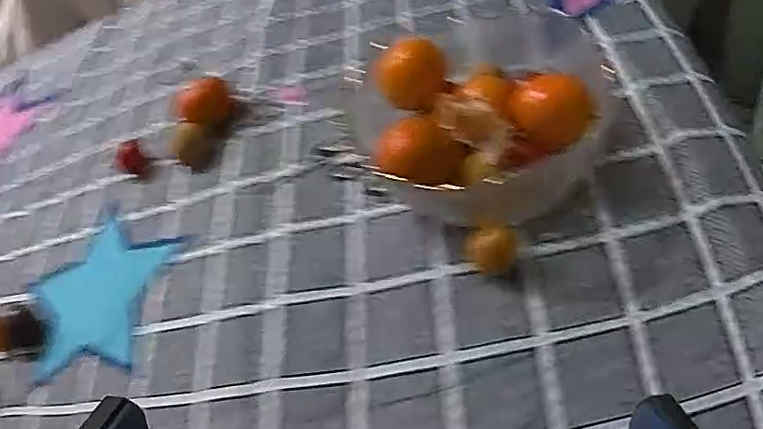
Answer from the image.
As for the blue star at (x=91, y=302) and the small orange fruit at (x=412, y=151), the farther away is the blue star.
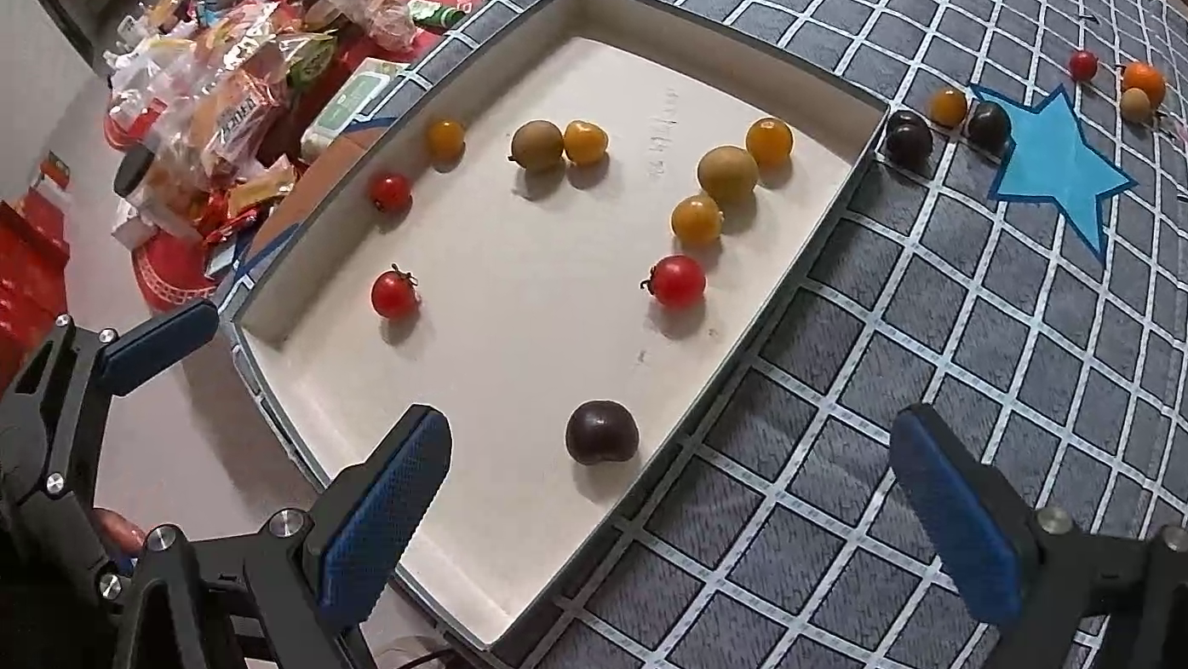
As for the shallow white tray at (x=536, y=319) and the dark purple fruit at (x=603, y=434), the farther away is the shallow white tray.
